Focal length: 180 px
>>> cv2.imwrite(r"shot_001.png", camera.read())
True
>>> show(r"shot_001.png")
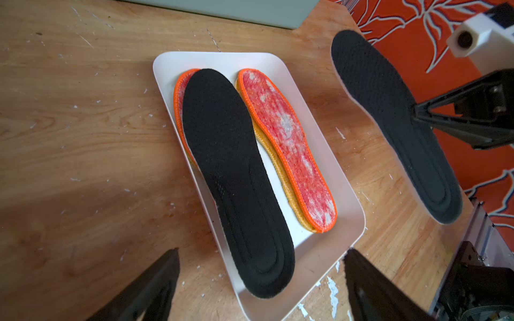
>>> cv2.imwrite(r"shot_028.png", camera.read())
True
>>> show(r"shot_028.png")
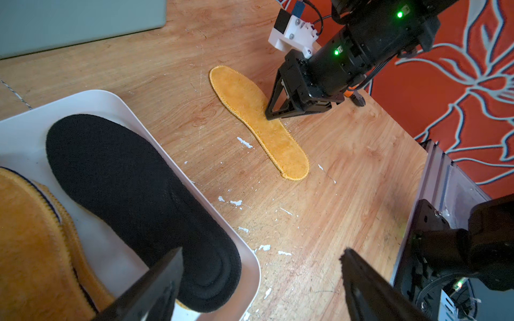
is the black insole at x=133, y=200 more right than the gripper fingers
No
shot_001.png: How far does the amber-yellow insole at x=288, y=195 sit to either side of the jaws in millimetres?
37 to the right
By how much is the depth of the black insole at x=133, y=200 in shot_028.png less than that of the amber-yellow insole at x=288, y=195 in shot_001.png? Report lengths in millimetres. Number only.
61
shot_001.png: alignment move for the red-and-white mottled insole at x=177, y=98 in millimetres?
89 to the left, 52 up
